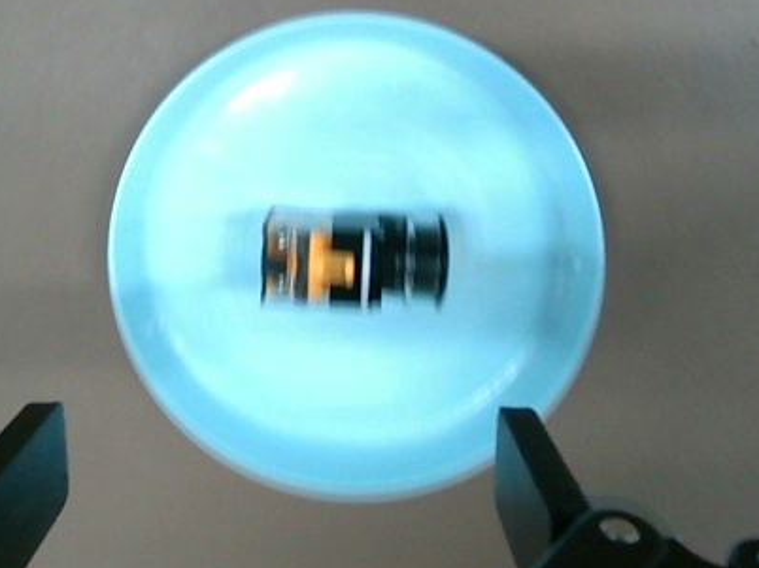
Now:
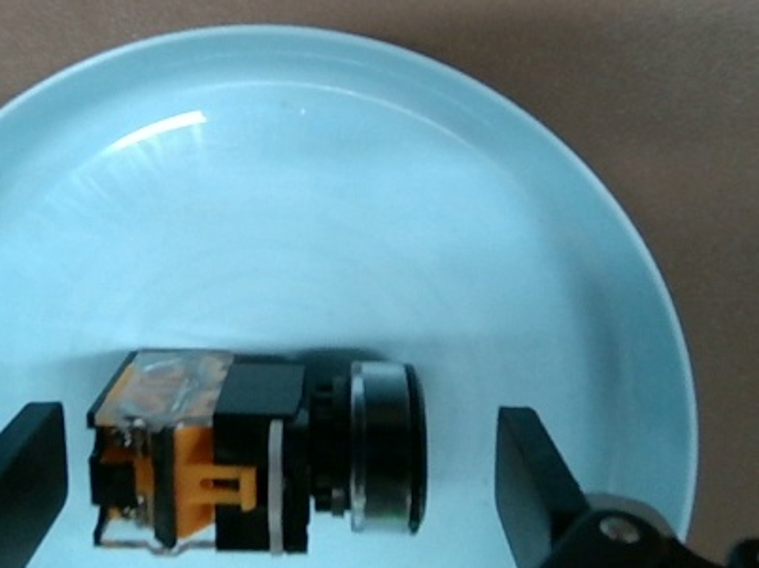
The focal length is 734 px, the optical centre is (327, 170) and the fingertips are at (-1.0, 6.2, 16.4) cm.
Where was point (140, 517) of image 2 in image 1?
[287, 285]
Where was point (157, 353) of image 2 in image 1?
[287, 207]
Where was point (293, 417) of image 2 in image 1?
[376, 231]
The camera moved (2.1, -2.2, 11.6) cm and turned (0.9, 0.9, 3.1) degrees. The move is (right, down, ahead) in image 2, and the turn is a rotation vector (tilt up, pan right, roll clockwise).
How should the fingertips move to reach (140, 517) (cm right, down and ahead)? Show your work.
Same point in image 1: (287, 285)
Lens distortion: small
Corrected for the turn = (287, 285) rotated by (-0.9, -0.9, -3.1) degrees = (282, 299)
Disparity in y = 299 - 517 = -218 px
Pixels from centre = 299 - 170 = 129 px
Depth = (focal length * move down - pixels from centre * move ahead) / disparity = (734 * (-2.2) - 129 * 11.6) / (-218) = (-1614.8 - 1496.4) / (-218) = -3111.2 / (-218) = 14.3 cm
Right of the camera = (x - centre x) * depth / focal length = (140 - 327) * 14.3 / 734 = -3.6 cm
Down from the camera = (y - centre y) * depth / focal length = (517 - 170) * 14.3 / 734 = 6.8 cm
From the fingertips = (right, down, depth) - fingertips = (-3.6, 6.8, 14.3) - (-1.0, 6.2, 16.4) = (-2.6, 0.6, -2.1) cm
Between the fingers? maybe
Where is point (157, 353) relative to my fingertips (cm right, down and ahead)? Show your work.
Same point in image 1: (287, 207)
Lens distortion: small
Corrected for the turn = (287, 207) rotated by (-0.9, -0.9, -3.1) degrees = (278, 221)
Disparity in y = 221 - 353 = -132 px
Pixels from centre = 221 - 170 = 51 px
Depth = (focal length * move down - pixels from centre * move ahead) / disparity = (734 * (-2.2) - 51 * 11.6) / (-132) = (-1614.8 - 591.6) / (-132) = -2206.4 / (-132) = 16.7 cm
Right of the camera = (x - centre x) * depth / focal length = (157 - 327) * 16.7 / 734 = -3.9 cm
Down from the camera = (y - centre y) * depth / focal length = (353 - 170) * 16.7 / 734 = 4.2 cm
From the fingertips = (right, down, depth) - fingertips = (-3.9, 4.2, 16.7) - (-1.0, 6.2, 16.4) = (-2.9, -2.0, 0.3) cm
Between the fingers? no
